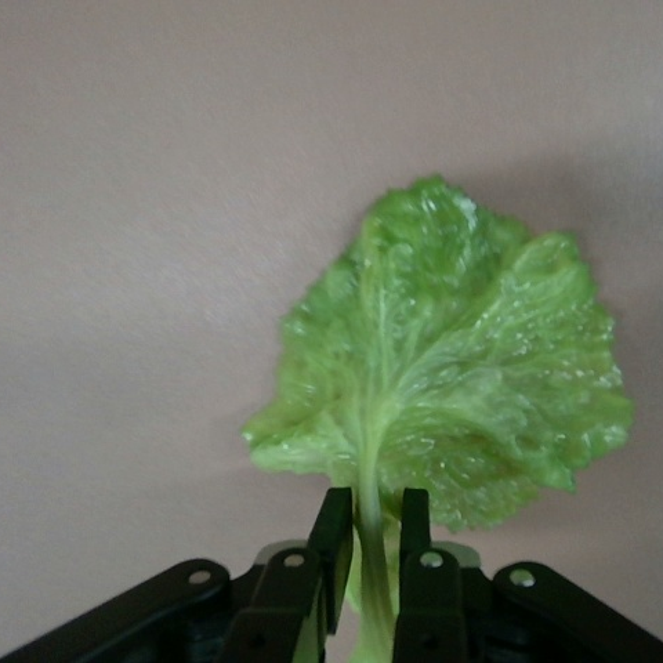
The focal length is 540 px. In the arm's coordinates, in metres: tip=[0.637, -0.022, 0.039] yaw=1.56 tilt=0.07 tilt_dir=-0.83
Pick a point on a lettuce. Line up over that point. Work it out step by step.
Lettuce: at (449, 369)
Where the gripper would land: (375, 539)
Gap right in the picture ≈ 0.024 m
Gap up in the picture ≈ 0.050 m
Picture right, in the arm's axes = (cos(yaw), sin(yaw)) = (cos(1.56), sin(1.56)) = (0.011, 1.000)
Picture up, in the arm's axes = (-sin(yaw), cos(yaw)) = (-1.000, 0.011)
Move = gap right · picture right + gap up · picture up = 0.024 · (0.011, 1.000) + 0.050 · (-1.000, 0.011) = (-0.050, 0.025) m
Target = tip + move = (0.637, -0.022) + (-0.050, 0.025) = (0.587, 0.003) m
Length of the move = √((-0.050)² + 0.025²) = 0.056 m
Lined up before moving (within 0.02 m)? 0.056 ≥ 0.02, so no
